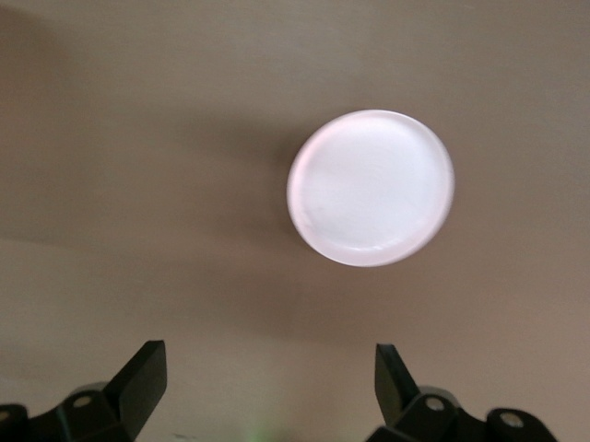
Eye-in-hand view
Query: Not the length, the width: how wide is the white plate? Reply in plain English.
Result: It's about 7.4 inches across.
